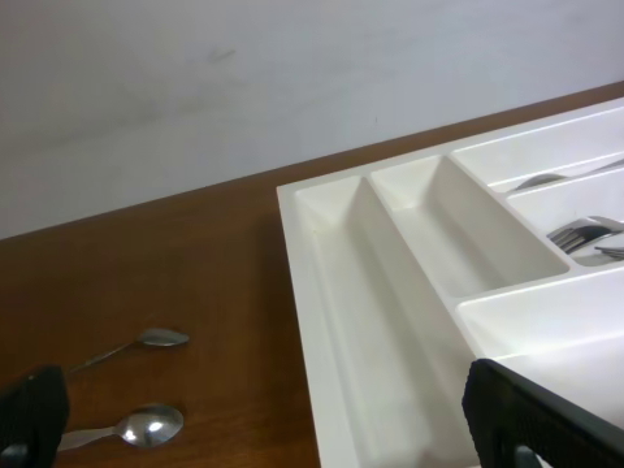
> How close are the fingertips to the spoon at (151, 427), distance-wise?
Around 8.9 inches, I'd say.
